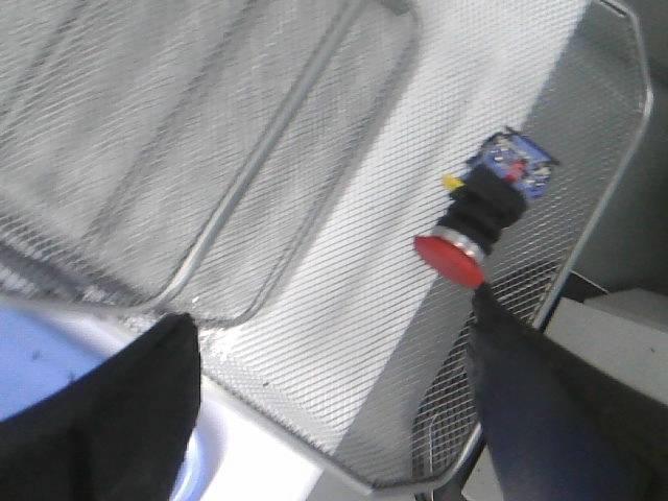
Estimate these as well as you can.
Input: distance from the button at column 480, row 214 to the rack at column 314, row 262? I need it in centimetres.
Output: Somewhere around 14.2 cm.
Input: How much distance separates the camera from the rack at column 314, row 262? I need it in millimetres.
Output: 356 mm, roughly.
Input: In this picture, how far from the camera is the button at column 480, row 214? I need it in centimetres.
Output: I'd say 24.6 cm.
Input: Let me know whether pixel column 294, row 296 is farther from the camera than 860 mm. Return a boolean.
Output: false
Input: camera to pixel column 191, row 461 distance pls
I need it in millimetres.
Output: Pixel column 191, row 461 sits about 333 mm away.
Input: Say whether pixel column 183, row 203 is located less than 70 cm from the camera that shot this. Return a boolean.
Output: true
